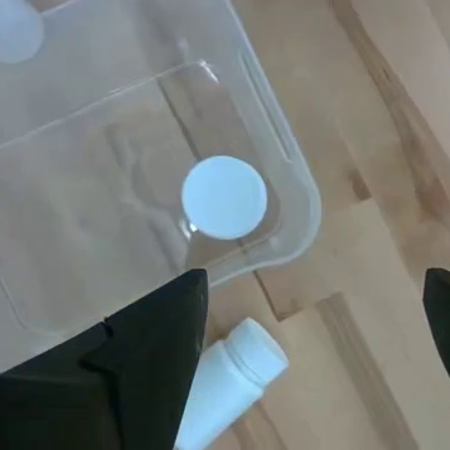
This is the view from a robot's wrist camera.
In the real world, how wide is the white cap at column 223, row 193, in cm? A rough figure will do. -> 4 centimetres
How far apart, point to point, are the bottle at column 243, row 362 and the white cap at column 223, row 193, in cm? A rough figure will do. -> 10 centimetres
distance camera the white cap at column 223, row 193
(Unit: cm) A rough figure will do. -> 18 centimetres
